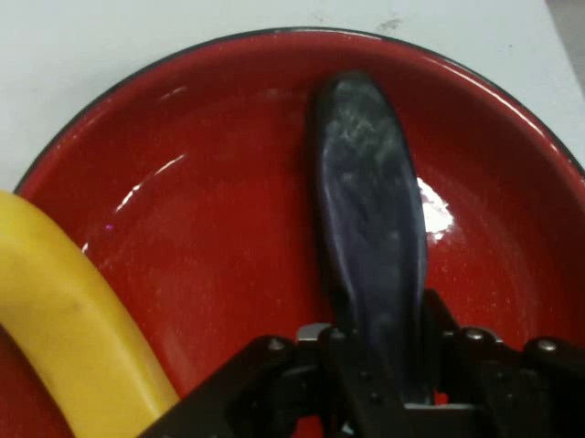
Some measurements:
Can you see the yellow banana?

Yes.

